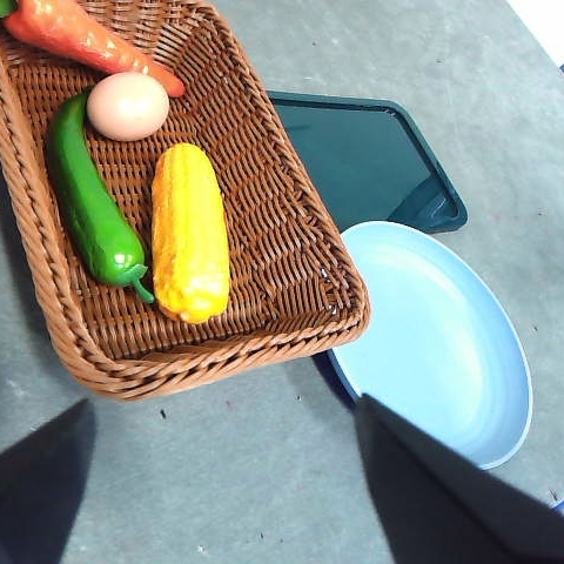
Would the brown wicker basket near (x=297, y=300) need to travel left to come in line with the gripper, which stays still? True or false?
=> true
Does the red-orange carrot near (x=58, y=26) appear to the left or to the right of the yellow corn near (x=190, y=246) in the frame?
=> left
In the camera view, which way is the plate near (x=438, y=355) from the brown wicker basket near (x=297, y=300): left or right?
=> right
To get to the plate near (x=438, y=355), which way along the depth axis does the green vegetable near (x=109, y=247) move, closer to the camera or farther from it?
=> farther
